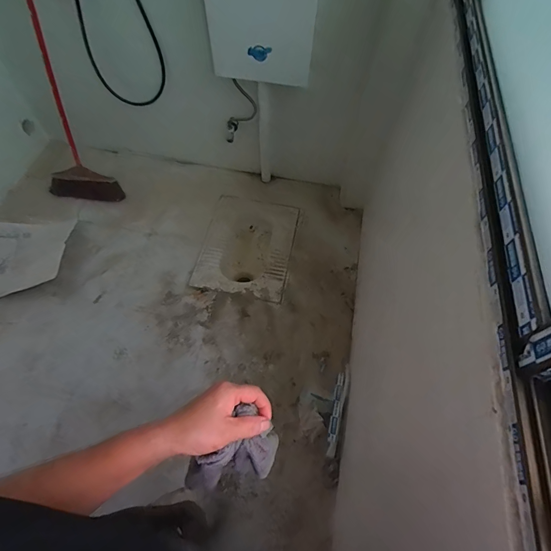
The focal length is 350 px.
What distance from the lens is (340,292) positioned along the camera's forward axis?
1.500m

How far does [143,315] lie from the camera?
4.774ft

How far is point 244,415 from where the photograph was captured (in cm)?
40.0

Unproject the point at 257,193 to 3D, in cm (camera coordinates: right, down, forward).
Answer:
(-9.0, -41.6, 177.2)

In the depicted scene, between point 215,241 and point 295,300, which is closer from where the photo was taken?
point 295,300

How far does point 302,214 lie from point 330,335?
63.4 centimetres

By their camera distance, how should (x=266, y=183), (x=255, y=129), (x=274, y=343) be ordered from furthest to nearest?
(x=266, y=183)
(x=255, y=129)
(x=274, y=343)

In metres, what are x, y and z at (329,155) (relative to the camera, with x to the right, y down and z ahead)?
(0.257, -0.576, 1.679)

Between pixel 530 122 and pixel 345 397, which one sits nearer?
pixel 530 122

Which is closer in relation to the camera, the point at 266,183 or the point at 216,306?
the point at 216,306

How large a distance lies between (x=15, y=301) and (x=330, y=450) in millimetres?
1383

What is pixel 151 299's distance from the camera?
58.34 inches

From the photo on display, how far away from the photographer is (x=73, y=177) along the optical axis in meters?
1.553

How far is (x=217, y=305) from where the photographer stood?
4.754ft

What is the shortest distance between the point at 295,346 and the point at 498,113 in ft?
3.356

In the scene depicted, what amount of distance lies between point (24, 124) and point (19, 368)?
3.460ft

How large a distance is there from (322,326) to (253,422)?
3.477ft

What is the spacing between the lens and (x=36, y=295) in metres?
1.466

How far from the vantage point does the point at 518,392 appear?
0.381 m

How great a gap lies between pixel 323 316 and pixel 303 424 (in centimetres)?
42.7

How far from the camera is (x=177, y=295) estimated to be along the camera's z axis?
4.839 feet

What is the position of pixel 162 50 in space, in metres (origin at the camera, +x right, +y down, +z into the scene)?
(-0.436, -0.872, 1.355)

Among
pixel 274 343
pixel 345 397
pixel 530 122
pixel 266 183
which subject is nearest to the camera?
pixel 530 122
